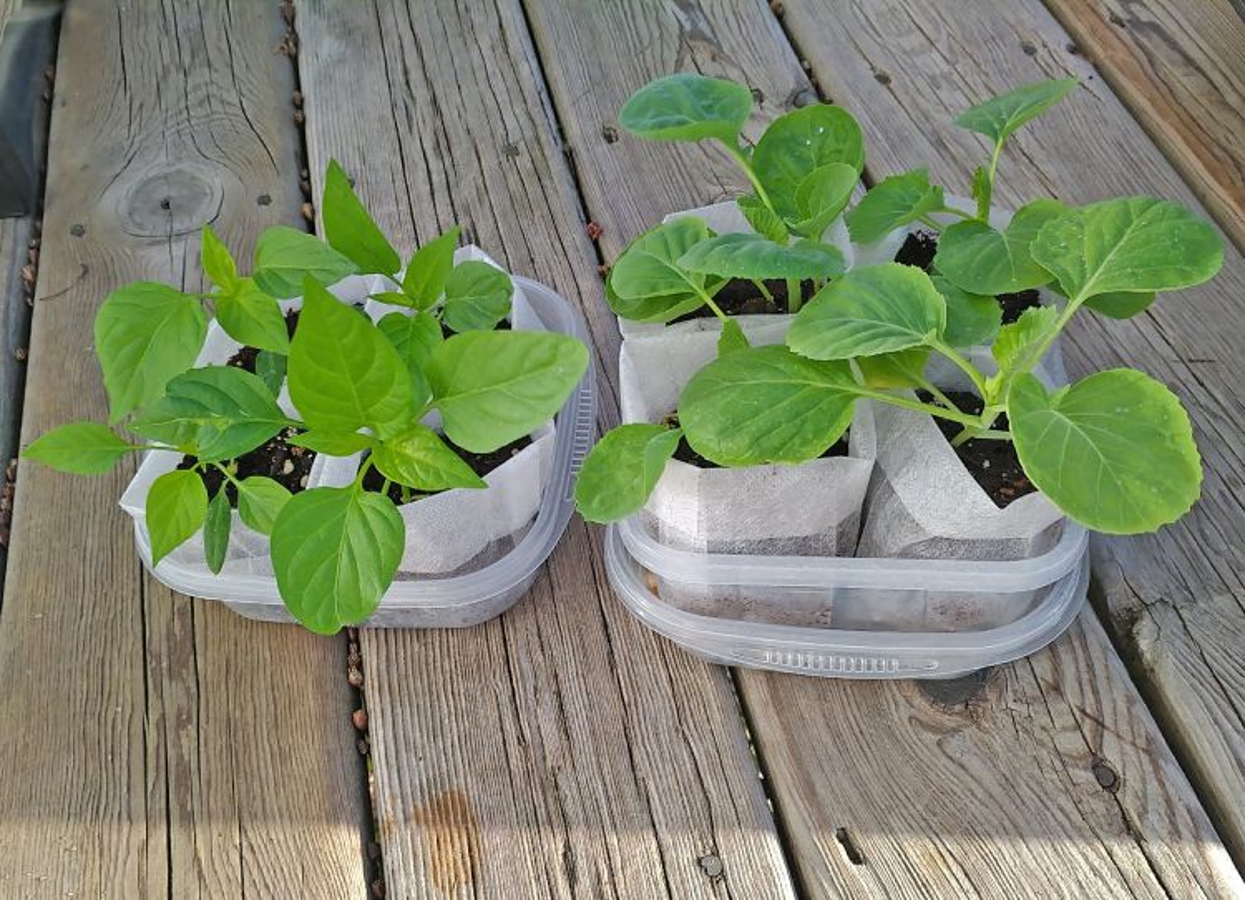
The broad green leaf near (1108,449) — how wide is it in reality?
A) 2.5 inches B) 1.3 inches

A)

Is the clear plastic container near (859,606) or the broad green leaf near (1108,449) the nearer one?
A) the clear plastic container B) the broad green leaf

B)

